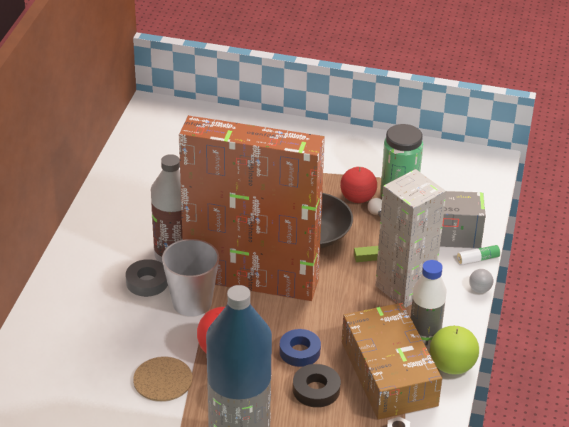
- Between the bottle at <239, 365> and the box at <408, 233>, which is nearer the lens?
- It looks like the bottle is nearer.
- Between pixel <226, 97> and pixel <266, 197>, which is nearer the lens?
- It looks like pixel <266, 197> is nearer.
- Between pixel <232, 330> and the battery at <479, 254>, which is nearer the lens?
- It looks like pixel <232, 330> is nearer.
- Between pixel <359, 322> and pixel <530, 144>, which is nearer the lens?
- It looks like pixel <359, 322> is nearer.
- Between pixel <304, 359> and pixel <326, 177>, which is nearer the lens?
- It looks like pixel <304, 359> is nearer.
- Distance from the bottle at <239, 365> to the battery at <479, 254>?
- My estimate is 0.63 m.
